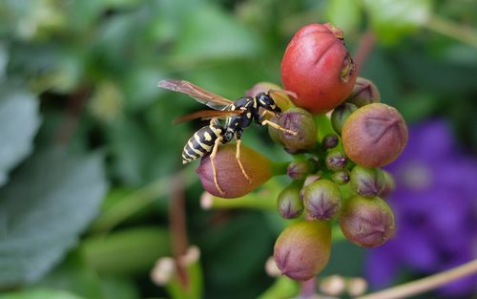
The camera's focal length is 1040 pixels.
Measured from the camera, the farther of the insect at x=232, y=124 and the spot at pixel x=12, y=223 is the spot at pixel x=12, y=223.
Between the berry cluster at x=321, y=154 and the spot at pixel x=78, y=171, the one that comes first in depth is the berry cluster at x=321, y=154.
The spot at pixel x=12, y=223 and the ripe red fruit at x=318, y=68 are 10 cm apart.
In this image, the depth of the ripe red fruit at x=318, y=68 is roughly 15 cm.
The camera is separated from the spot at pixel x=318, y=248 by 16 cm.
